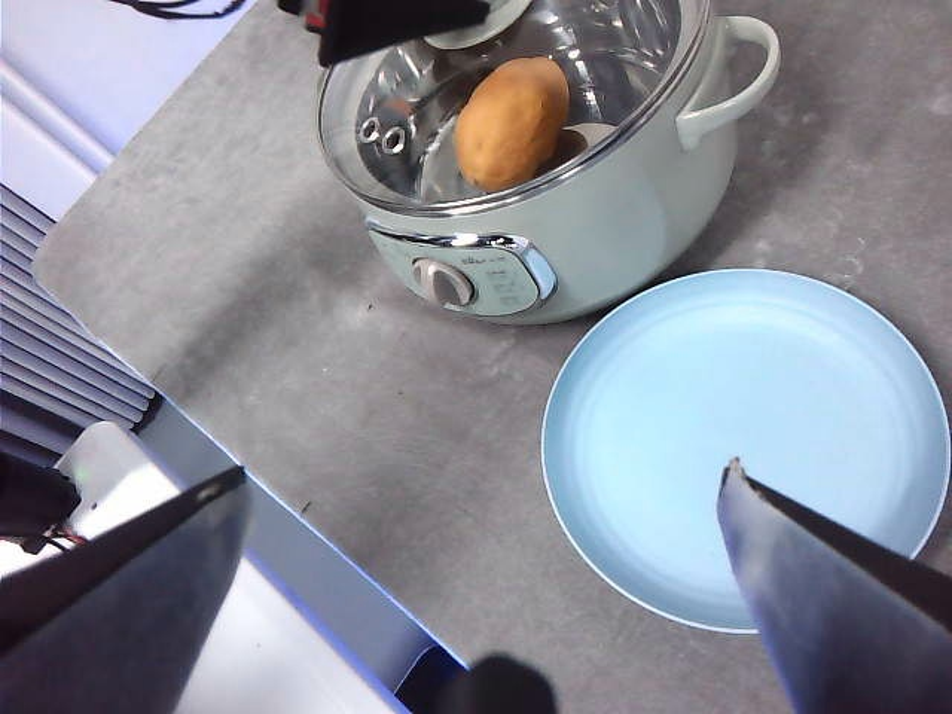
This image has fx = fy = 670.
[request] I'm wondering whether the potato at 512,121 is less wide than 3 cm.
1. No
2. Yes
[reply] 1.
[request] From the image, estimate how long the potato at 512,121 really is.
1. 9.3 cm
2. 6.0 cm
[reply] 1.
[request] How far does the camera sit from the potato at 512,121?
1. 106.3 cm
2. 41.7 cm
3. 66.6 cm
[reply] 2.
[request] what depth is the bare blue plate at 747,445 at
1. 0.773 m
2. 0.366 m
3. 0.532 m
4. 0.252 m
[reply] 2.
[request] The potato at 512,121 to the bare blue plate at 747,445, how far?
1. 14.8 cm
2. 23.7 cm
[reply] 2.
